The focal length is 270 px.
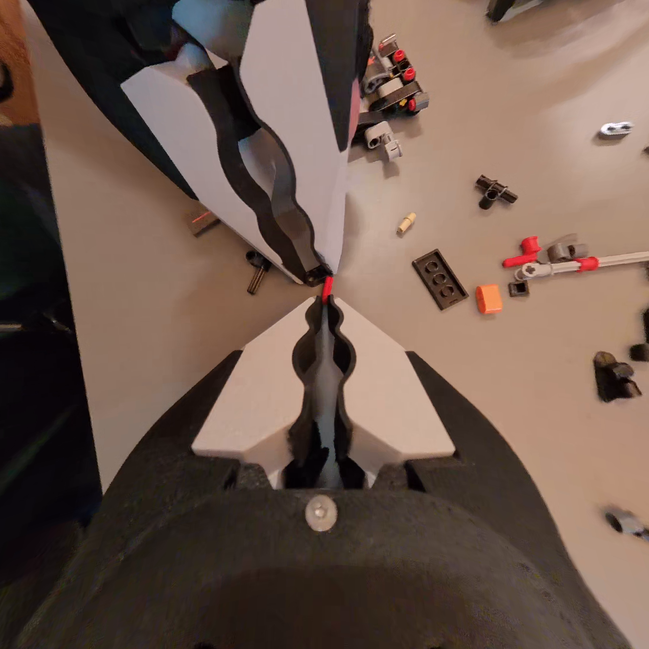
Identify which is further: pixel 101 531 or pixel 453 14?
pixel 453 14

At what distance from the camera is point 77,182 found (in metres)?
0.19

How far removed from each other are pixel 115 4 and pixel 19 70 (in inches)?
28.39

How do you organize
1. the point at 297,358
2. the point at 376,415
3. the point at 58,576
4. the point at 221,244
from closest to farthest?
the point at 376,415
the point at 297,358
the point at 221,244
the point at 58,576

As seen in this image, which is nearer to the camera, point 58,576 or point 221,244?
point 221,244

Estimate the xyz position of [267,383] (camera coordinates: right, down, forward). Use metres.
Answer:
(-0.017, 0.018, 0.081)

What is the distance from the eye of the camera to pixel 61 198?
0.630ft

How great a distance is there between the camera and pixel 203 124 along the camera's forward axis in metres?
0.10

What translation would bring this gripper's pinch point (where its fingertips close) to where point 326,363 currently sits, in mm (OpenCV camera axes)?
(1, 36, -2)

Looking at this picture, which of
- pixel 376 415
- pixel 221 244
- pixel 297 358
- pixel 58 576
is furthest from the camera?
pixel 58 576

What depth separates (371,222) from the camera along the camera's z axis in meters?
0.16

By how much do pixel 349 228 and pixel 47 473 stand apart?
0.893ft

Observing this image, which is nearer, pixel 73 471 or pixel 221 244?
pixel 221 244

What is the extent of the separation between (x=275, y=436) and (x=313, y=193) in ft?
0.30

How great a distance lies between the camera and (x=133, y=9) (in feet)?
0.25

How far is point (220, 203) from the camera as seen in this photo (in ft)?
0.39

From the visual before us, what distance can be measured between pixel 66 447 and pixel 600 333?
349 mm

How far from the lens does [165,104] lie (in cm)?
9.3

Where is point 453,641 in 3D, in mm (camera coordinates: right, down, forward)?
(17, 43, 37)

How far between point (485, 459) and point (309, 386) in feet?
0.32

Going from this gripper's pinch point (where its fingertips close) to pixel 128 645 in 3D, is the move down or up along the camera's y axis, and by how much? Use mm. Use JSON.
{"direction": "down", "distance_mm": 57}

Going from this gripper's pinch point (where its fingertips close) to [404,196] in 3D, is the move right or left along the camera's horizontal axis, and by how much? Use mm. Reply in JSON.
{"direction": "right", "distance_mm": 48}

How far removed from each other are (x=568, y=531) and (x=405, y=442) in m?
0.12

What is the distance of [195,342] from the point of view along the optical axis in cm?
16.1

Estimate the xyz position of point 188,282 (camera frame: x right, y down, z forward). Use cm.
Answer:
(-8.4, -2.6, 16.9)

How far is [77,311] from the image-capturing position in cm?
17.3

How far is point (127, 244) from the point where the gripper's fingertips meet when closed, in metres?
0.14
